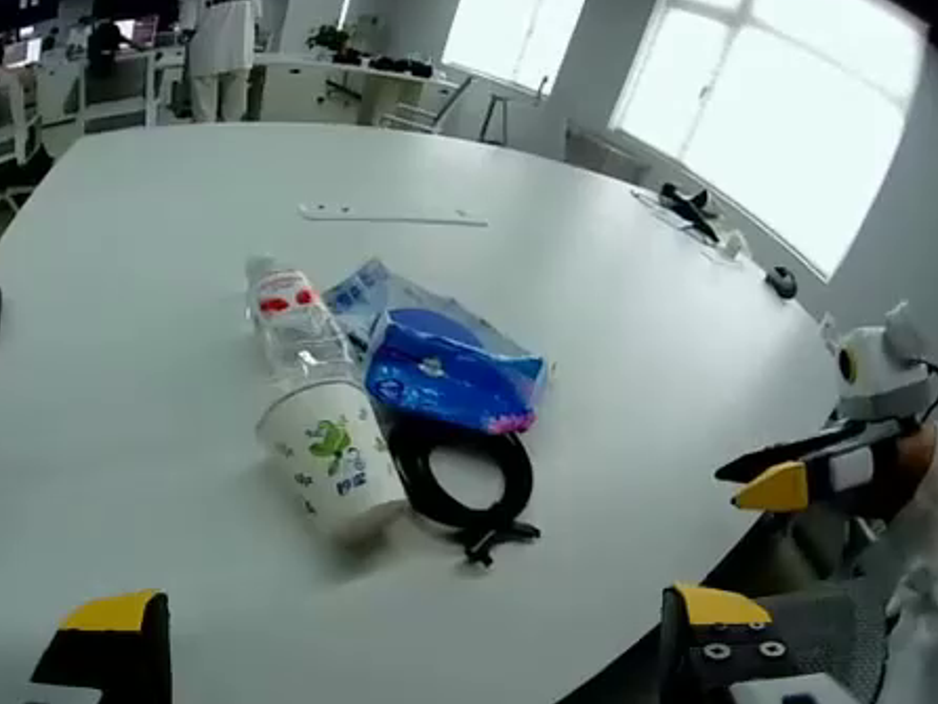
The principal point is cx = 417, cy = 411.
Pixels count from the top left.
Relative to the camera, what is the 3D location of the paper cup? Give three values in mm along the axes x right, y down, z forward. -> [-51, 19, 233]
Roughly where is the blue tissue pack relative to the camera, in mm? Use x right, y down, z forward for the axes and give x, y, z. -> [16, -29, 342]
